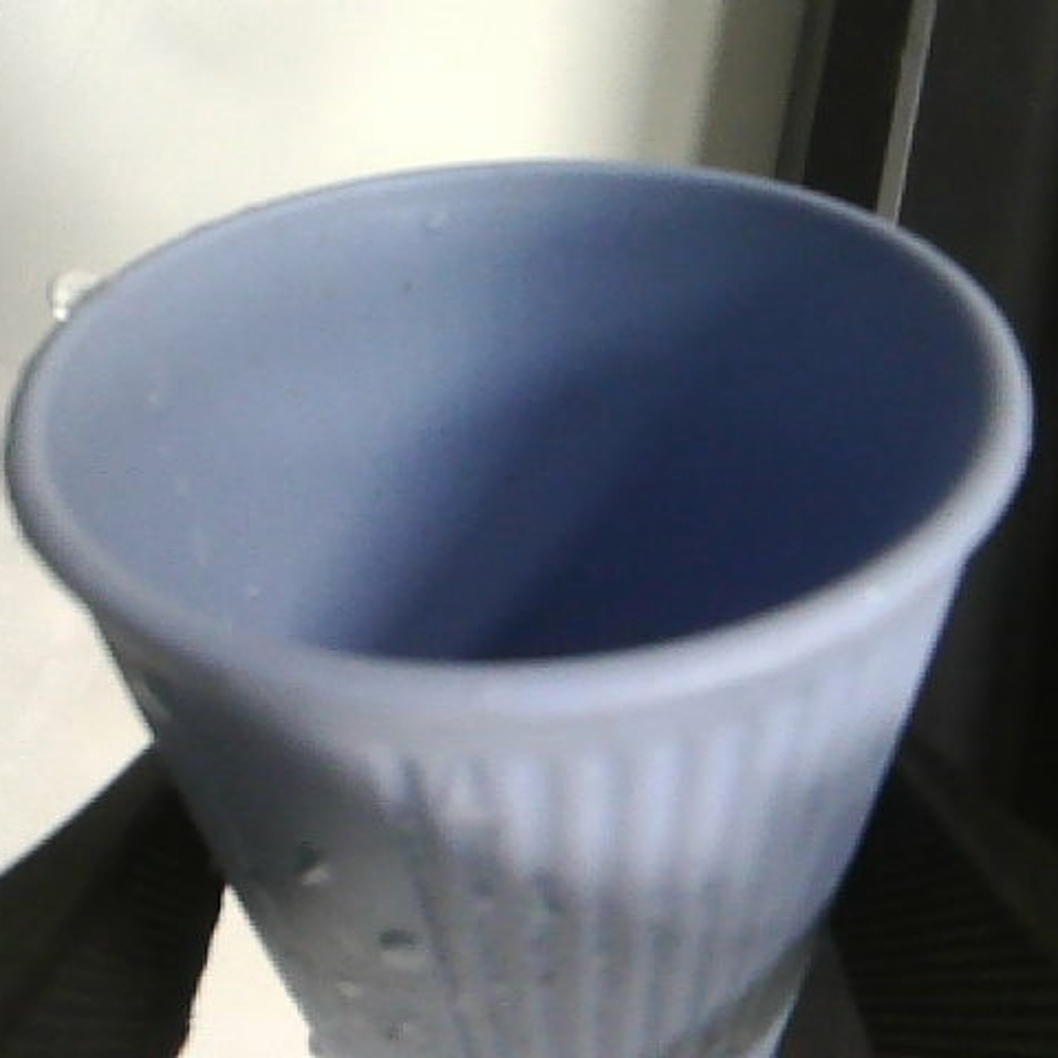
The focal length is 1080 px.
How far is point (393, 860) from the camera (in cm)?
7.5
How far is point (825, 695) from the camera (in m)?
0.071
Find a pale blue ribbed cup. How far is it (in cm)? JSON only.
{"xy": [514, 519], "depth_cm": 14.6}
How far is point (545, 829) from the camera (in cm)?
7.2
